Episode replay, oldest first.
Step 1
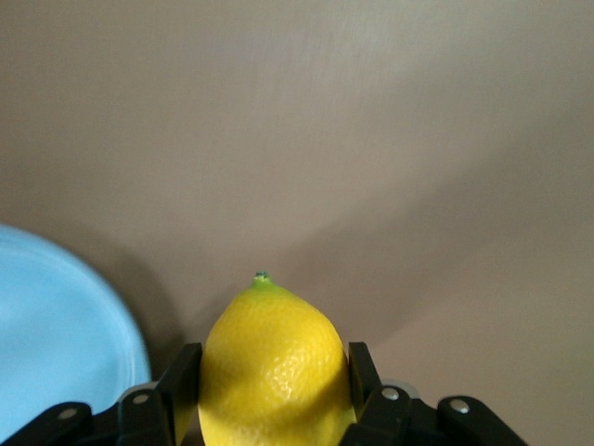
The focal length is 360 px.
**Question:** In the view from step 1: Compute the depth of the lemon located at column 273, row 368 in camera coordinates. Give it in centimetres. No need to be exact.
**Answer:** Depth: 12 centimeters.

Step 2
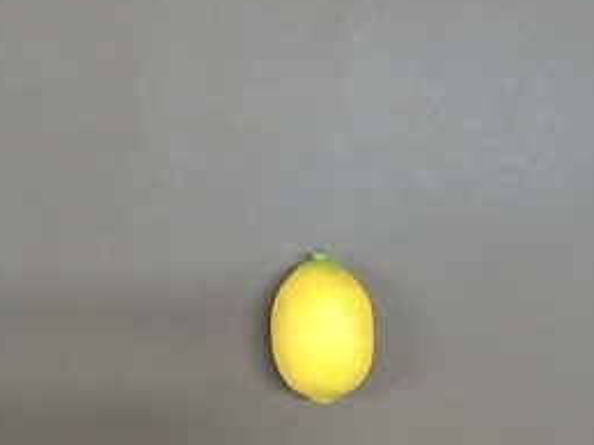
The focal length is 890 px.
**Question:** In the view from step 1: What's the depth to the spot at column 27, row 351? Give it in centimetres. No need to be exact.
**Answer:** 21 centimeters.

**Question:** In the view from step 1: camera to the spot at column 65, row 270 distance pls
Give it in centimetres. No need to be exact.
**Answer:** I'd estimate 20 centimeters.

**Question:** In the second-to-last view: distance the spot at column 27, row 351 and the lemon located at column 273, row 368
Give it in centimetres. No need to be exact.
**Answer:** Close to 18 centimeters.

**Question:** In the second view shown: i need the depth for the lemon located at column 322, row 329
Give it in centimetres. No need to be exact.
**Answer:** It's roughly 53 centimeters from the lens.

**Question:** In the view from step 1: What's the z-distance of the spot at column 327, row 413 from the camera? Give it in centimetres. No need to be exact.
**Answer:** The camera is 12 centimeters from the spot at column 327, row 413.

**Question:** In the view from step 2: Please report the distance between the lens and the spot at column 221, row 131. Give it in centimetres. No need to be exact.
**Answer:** The camera is 59 centimeters from the spot at column 221, row 131.

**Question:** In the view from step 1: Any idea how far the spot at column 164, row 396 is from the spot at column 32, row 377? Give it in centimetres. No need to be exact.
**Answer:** 16 centimeters

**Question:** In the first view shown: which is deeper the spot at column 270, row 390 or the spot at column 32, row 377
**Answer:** It's the spot at column 32, row 377.

